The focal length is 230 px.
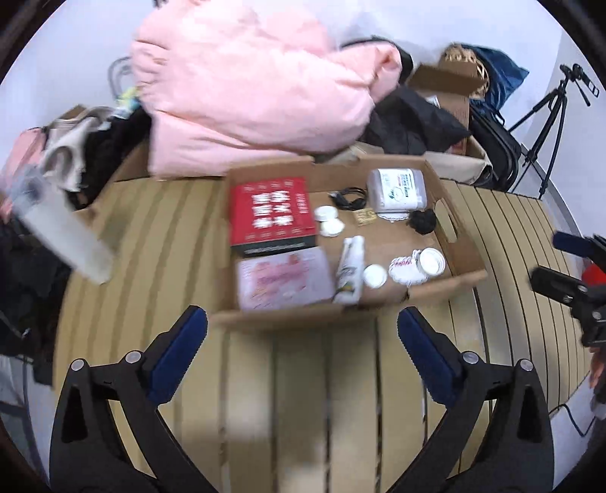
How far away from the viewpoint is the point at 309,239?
0.285 metres

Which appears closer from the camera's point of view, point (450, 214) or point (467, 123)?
point (450, 214)

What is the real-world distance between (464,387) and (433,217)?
30.5 centimetres

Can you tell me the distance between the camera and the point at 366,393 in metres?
0.213

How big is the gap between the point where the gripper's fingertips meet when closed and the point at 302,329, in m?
0.142

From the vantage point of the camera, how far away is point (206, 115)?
286mm

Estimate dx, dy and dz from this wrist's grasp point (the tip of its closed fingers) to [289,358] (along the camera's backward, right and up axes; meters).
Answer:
(-0.108, -0.013, -0.096)

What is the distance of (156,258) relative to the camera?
304 millimetres

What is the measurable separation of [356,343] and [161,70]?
506 millimetres

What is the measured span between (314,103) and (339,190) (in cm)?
13.9

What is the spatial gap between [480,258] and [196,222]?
1.334ft

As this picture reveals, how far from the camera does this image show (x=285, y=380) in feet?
0.735

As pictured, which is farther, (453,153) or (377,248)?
(453,153)

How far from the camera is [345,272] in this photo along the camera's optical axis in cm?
26.5

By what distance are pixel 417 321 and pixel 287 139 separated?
0.312m

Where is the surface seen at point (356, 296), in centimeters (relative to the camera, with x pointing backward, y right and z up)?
(-24.6, 6.1, -6.0)

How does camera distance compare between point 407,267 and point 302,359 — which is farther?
point 407,267

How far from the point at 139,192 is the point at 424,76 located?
0.656 m

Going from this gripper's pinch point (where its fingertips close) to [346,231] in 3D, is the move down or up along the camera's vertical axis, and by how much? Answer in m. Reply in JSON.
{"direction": "up", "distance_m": 0.048}

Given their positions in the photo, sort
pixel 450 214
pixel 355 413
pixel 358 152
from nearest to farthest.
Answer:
pixel 355 413 < pixel 450 214 < pixel 358 152

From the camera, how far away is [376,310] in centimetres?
21.9

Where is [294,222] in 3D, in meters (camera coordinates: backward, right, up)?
(-0.292, -0.008, 0.024)

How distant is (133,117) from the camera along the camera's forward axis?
40.3cm

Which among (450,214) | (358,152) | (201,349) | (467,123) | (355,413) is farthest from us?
(467,123)

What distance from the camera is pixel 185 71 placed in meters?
0.246

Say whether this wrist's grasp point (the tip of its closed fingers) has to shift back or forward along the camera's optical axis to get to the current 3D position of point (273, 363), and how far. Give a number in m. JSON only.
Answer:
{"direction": "forward", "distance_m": 0.104}

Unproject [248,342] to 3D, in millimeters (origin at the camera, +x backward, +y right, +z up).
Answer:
(-247, -61, -116)
